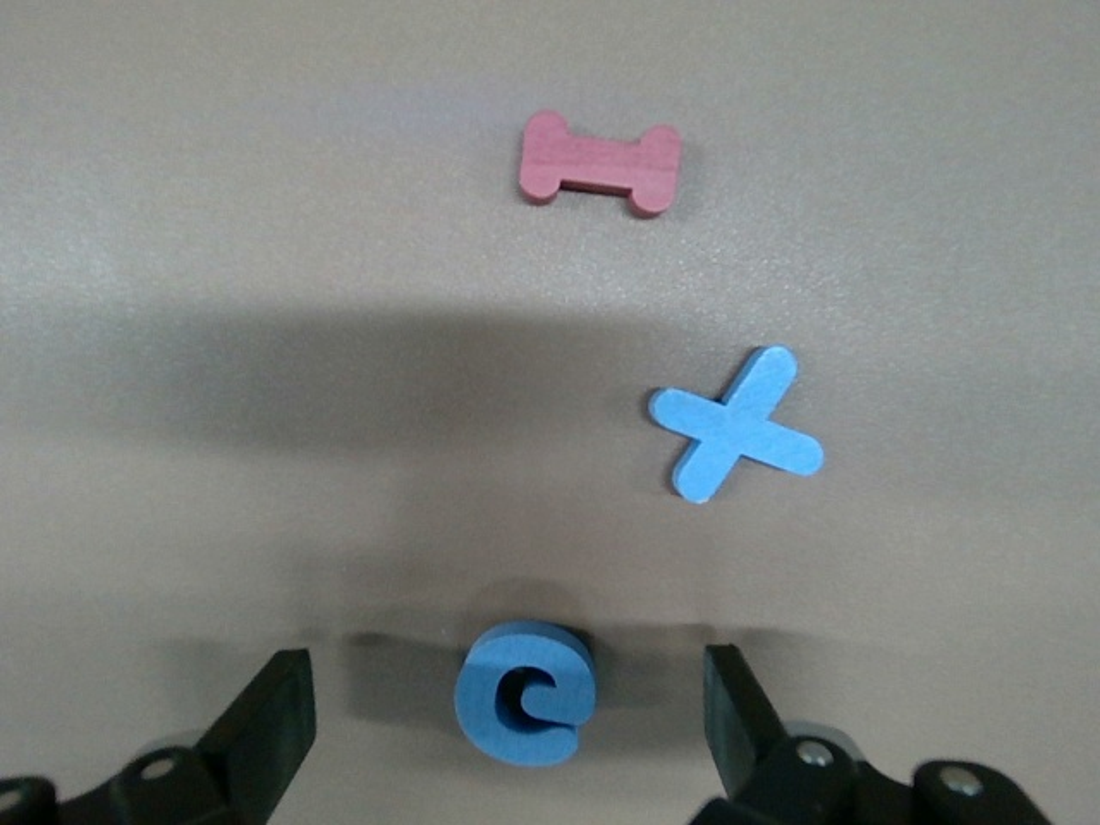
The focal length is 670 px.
Looking at the picture, what's the actual width of the blue c-shaped letter seen at (528, 691) (mm)? Answer: 31 mm
distance from camera to the dark red letter seen at (602, 160) (mm)? Answer: 134 mm
